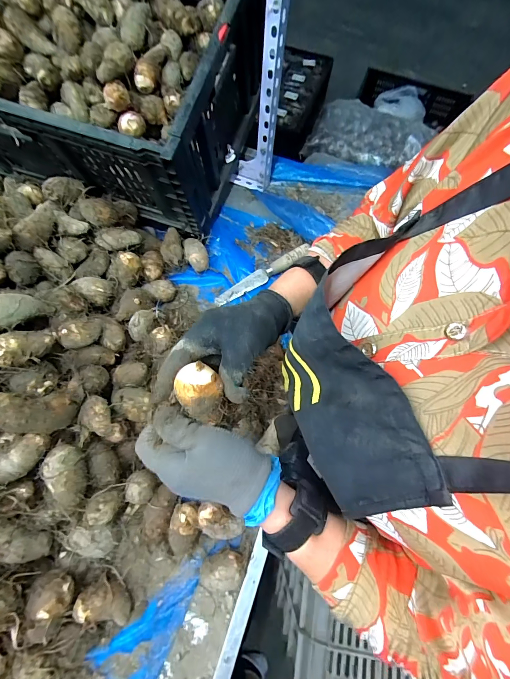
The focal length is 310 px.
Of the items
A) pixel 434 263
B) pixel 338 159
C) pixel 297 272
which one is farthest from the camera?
pixel 338 159

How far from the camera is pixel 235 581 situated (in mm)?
379

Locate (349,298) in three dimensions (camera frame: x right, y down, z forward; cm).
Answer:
(8.3, -3.6, 26.9)

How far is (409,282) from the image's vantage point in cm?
22.2

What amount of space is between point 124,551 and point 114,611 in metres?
0.06

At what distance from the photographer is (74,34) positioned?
1.665 ft

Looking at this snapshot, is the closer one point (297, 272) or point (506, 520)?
point (506, 520)

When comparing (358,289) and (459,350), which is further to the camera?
(358,289)

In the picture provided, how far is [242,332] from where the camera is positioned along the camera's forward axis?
283 millimetres

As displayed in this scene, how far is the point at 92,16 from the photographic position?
0.52m

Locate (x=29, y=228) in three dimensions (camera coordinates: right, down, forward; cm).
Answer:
(-33.8, -16.7, 45.8)

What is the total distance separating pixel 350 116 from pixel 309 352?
1.81 m

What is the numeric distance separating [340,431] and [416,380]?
6.9 cm

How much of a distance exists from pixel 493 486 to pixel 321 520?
158 millimetres

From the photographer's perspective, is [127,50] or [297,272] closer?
[297,272]

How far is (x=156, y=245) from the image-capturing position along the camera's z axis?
55.9cm

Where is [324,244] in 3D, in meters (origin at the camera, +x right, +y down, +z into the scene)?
(0.080, -0.110, 0.354)

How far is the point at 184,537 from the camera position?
15.55 inches

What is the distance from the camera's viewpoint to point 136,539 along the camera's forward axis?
0.42 meters

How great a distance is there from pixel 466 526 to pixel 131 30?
0.77 metres

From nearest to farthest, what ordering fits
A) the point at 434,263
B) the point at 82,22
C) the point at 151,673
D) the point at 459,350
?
1. the point at 459,350
2. the point at 434,263
3. the point at 151,673
4. the point at 82,22

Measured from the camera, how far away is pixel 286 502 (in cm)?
26.8

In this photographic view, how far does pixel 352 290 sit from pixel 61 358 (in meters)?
0.38
